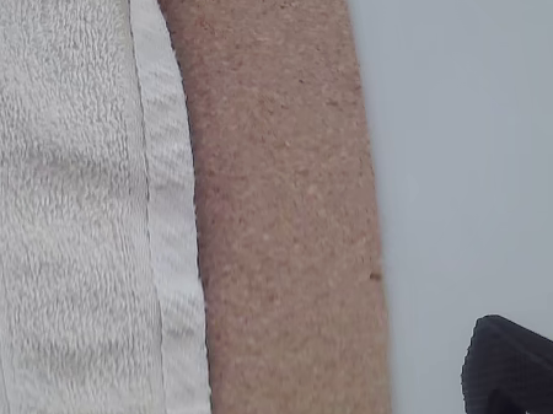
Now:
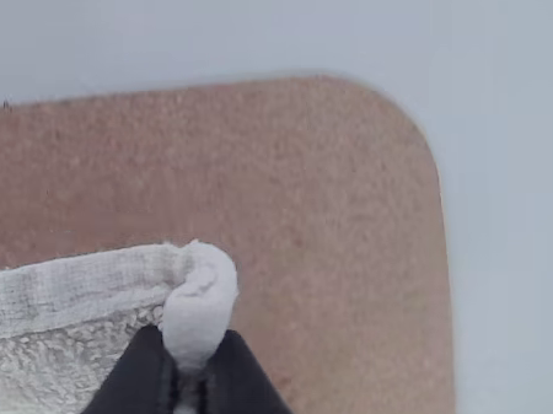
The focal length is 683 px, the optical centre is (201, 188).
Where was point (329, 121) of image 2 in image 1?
out of view
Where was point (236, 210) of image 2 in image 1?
out of view
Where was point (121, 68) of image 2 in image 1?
out of view
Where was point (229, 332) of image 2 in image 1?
on the gripper
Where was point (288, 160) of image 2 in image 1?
out of view
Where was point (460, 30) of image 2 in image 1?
out of view
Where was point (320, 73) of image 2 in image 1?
out of view
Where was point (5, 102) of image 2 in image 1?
out of view
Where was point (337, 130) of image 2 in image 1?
out of view
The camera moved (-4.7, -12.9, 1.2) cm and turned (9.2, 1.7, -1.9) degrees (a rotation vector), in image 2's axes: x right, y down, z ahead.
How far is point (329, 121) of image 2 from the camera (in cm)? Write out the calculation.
Match in image 1: out of view, so can't triangulate
Estimated depth ≈ 22.9 cm
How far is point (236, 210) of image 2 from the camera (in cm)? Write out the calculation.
Match in image 1: out of view, so can't triangulate
Estimated depth ≈ 22.4 cm
